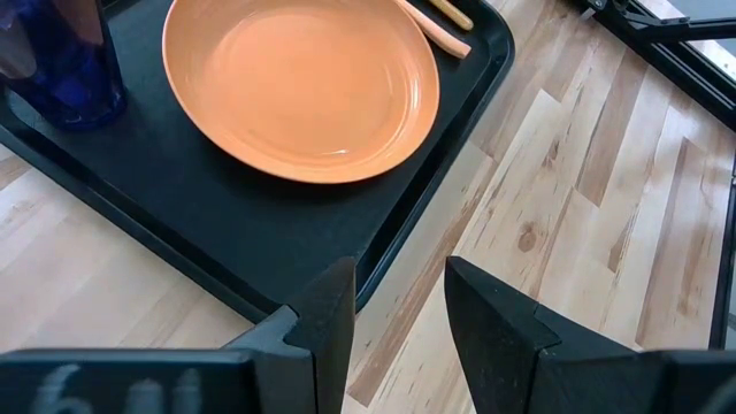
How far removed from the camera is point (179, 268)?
0.890 feet

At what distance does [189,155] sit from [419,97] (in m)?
0.222

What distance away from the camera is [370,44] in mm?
397

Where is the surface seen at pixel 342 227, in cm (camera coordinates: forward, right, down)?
(32.9, -2.5, 1.4)

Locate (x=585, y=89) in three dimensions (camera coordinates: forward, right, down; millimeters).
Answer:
(506, 295, -166)

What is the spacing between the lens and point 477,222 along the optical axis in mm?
378

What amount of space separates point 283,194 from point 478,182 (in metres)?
0.204

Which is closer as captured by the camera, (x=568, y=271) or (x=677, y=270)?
(x=568, y=271)

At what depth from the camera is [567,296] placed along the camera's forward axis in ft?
1.259

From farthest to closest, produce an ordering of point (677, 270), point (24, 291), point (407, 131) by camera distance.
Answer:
1. point (677, 270)
2. point (407, 131)
3. point (24, 291)

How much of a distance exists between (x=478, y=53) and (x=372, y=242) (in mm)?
286

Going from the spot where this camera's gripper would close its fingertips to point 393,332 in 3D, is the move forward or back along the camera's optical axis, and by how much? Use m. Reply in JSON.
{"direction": "forward", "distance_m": 0.205}

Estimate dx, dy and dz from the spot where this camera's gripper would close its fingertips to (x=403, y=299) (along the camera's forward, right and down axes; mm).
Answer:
(217, 18, 59)

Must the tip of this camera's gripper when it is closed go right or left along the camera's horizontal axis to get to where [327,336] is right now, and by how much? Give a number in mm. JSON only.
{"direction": "left", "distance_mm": 18}

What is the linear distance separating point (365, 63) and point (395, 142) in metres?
0.099

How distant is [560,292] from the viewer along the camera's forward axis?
382mm

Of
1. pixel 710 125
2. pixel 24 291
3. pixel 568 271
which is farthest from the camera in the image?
pixel 710 125

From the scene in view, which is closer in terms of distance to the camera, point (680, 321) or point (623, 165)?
point (680, 321)

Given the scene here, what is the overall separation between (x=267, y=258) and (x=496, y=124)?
297mm

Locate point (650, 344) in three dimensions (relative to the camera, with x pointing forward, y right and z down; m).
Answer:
(0.397, 0.301, 0.144)

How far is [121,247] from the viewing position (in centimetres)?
27.0

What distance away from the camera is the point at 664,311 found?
1.371ft

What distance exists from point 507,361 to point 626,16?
0.684 metres

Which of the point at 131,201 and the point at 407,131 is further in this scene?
the point at 407,131

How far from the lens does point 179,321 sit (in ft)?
0.878

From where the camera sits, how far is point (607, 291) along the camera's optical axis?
1.318 feet

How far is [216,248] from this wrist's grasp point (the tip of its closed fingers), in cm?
22.4
